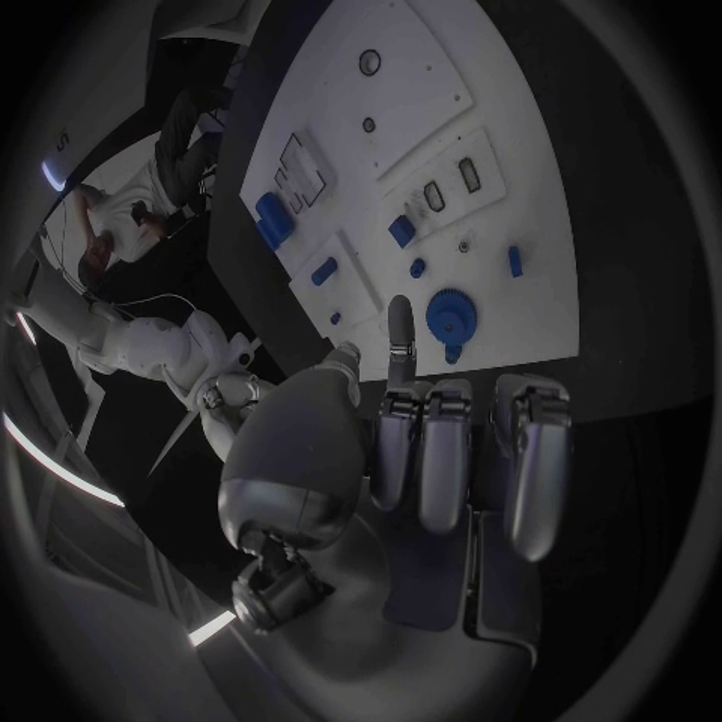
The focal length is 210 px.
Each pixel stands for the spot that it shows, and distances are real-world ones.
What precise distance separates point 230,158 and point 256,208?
0.430 feet

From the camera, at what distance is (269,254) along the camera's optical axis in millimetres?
333

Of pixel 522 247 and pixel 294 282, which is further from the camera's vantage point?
pixel 294 282

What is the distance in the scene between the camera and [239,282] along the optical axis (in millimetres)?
444

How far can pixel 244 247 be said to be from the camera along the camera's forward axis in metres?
0.357

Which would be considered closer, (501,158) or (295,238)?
(501,158)

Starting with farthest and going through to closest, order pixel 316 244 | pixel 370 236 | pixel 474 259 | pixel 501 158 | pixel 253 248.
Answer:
pixel 253 248 → pixel 316 244 → pixel 370 236 → pixel 474 259 → pixel 501 158

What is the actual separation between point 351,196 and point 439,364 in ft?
0.687

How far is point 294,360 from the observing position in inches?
20.26

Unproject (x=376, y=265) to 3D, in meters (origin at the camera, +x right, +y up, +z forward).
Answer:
(0.015, 0.095, 0.241)

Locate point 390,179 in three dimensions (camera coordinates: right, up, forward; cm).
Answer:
(2.6, 14.6, 17.5)

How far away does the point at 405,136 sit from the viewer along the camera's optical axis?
137mm

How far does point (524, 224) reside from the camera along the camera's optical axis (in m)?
0.134

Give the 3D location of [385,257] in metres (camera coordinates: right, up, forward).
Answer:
(0.025, 0.098, 0.229)

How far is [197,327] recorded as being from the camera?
0.819ft

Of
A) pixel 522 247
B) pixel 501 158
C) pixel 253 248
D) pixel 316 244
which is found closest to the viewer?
pixel 501 158

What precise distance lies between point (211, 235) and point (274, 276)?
0.816 feet

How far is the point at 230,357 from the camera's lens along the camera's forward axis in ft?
0.937

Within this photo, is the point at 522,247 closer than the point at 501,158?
No

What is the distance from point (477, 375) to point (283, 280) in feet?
1.145

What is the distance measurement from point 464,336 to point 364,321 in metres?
0.142

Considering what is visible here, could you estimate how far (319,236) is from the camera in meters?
0.257

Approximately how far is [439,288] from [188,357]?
13.78 inches
